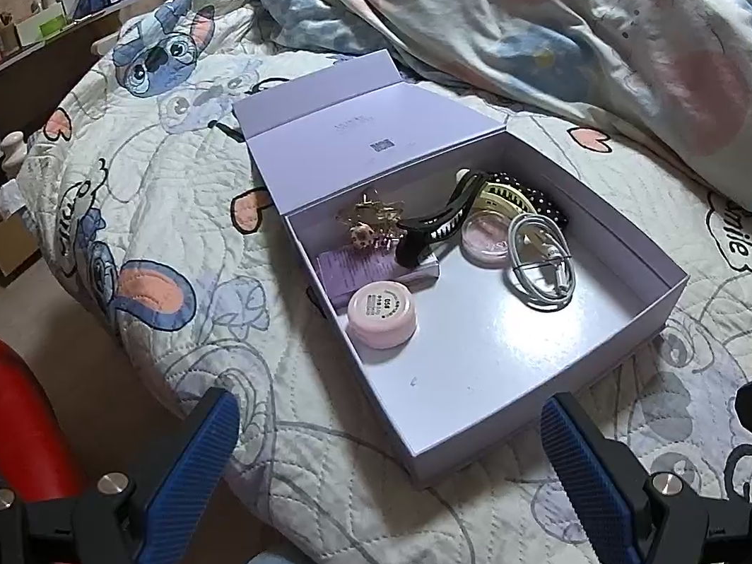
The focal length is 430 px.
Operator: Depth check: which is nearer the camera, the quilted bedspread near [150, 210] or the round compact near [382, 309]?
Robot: round compact
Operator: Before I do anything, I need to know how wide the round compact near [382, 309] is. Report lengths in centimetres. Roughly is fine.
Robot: 5
